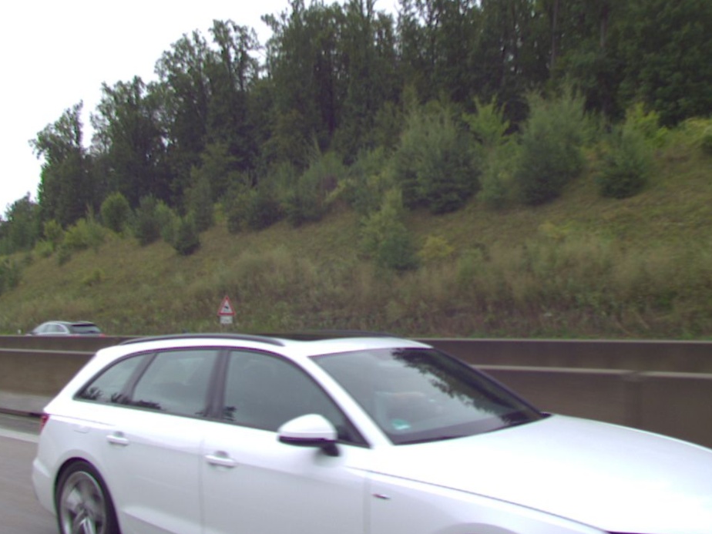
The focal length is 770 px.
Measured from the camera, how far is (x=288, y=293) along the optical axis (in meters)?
43.6

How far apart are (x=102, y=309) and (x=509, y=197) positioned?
31.3 meters

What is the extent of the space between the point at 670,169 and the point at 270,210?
2862cm

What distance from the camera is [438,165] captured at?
45.3 m

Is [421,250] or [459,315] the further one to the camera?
[421,250]

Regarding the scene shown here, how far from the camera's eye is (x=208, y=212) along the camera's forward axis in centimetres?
6415

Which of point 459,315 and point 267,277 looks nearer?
point 459,315

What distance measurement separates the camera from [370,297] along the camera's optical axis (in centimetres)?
3781

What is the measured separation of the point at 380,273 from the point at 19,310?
4031cm

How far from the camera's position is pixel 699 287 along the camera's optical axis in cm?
2905

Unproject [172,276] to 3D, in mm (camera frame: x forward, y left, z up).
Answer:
(56863, 13708, -663)

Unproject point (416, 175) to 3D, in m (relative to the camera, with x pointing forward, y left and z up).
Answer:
(47.41, -3.62, 5.38)

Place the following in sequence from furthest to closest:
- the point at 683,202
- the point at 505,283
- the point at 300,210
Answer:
the point at 300,210
the point at 683,202
the point at 505,283

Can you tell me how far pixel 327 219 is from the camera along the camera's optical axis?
53621 mm

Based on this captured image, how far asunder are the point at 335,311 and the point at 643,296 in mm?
15667

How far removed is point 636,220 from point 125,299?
34.8 meters

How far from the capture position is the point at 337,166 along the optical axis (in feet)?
251

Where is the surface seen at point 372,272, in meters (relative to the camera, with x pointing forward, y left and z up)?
(40.10, -0.84, -0.29)

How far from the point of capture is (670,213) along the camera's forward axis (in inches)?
1372

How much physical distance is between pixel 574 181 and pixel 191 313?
2402cm

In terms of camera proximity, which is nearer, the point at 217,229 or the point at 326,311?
the point at 326,311

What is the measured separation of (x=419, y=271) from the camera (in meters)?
40.1

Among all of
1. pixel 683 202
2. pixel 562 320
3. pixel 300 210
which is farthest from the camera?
pixel 300 210
